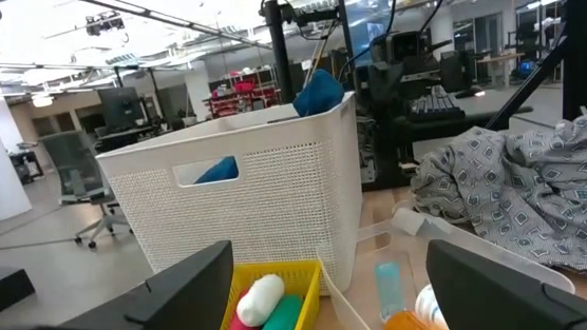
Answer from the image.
The fingertips would come level with the yellow bin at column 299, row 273 after a forward move of 246 mm.
The gripper's remaining advance to be level with the white basket at column 284, row 210 is 256 mm.
The distance from the fingertips to the blue cloth at column 322, row 95 is 346 mm.
The lateral shift required before the jaws line up with the yellow bin is 13 mm left.
Horizontally, the white basket at column 284, row 210 is offset from the gripper to the left.
